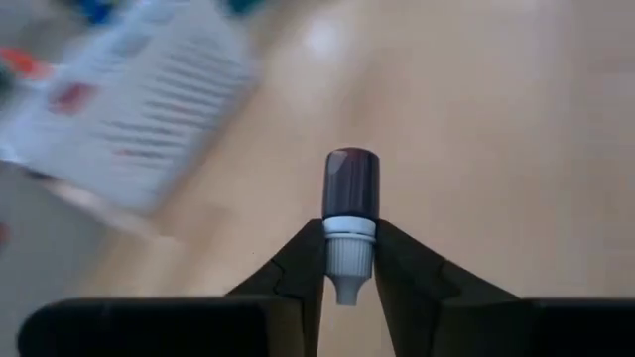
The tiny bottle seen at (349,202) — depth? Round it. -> approx. 10 cm
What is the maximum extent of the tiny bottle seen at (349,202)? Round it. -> approx. 5 cm
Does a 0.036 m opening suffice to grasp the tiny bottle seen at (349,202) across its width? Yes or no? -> yes
